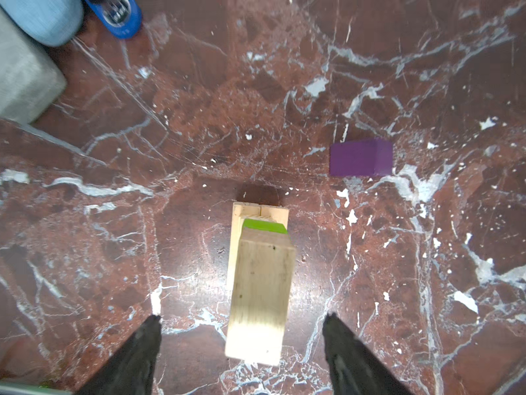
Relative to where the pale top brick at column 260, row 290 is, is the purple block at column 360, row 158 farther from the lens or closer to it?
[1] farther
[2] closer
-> [1]
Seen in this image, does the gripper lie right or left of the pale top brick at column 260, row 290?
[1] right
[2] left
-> [2]
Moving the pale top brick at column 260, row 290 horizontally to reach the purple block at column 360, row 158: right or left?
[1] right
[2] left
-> [1]
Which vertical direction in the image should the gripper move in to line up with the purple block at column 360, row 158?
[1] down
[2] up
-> [2]
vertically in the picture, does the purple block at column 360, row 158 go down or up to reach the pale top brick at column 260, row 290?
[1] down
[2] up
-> [1]
